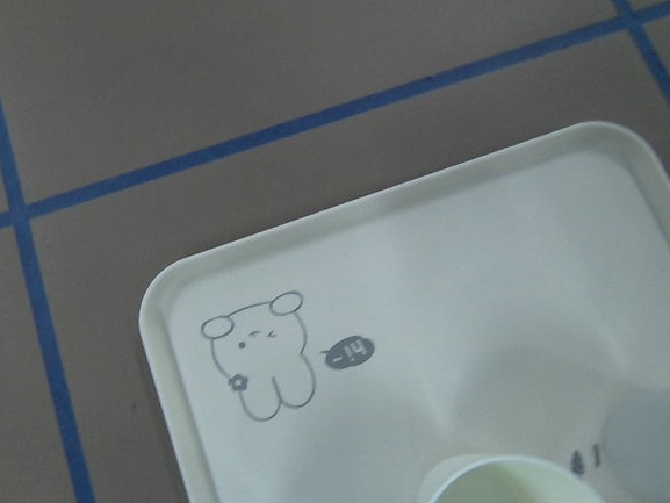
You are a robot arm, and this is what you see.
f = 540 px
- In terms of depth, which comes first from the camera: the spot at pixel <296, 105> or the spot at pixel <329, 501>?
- Going with the spot at pixel <329, 501>.
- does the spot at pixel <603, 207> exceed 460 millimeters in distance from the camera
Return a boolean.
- False
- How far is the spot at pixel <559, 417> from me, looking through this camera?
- Approximately 288 millimeters.
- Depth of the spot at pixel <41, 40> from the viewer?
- It's roughly 350 millimeters from the lens.
